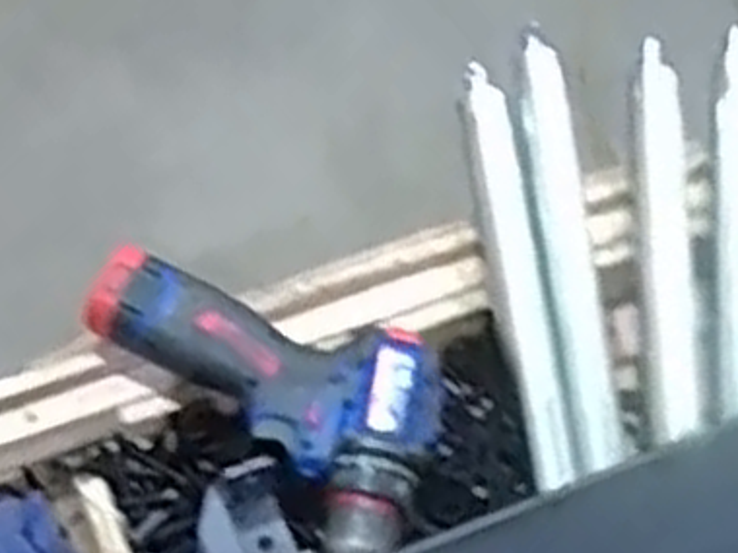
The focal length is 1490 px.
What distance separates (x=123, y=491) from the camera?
83.5 centimetres

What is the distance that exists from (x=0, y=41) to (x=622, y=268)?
987 millimetres

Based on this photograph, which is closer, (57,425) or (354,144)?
(57,425)

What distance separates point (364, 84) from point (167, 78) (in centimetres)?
22.6

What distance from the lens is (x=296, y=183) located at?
1686 millimetres

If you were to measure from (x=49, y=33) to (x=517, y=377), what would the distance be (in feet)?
3.292

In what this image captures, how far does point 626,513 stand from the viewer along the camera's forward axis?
529mm

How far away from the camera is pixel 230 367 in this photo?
0.813 metres

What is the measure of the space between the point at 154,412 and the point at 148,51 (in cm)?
94.8

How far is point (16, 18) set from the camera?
66.95 inches

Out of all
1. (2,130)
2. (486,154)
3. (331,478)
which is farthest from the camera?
(2,130)

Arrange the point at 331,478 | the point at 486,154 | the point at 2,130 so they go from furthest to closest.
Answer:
the point at 2,130 > the point at 486,154 > the point at 331,478

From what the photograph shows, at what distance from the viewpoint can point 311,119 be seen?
171.5 centimetres

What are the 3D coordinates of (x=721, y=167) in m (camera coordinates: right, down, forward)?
(0.214, -0.066, 0.936)

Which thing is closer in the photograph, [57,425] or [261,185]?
[57,425]

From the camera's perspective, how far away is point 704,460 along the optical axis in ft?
1.781

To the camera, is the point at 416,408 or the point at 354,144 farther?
the point at 354,144

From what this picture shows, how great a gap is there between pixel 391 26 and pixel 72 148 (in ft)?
1.315

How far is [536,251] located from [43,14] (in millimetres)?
978

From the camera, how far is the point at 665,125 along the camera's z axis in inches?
36.41

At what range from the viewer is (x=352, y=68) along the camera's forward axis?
5.712ft

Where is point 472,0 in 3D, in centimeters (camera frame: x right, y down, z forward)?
(12.1, -32.6, 179.6)

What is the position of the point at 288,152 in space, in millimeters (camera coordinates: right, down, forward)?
(-92, -141, 1701)
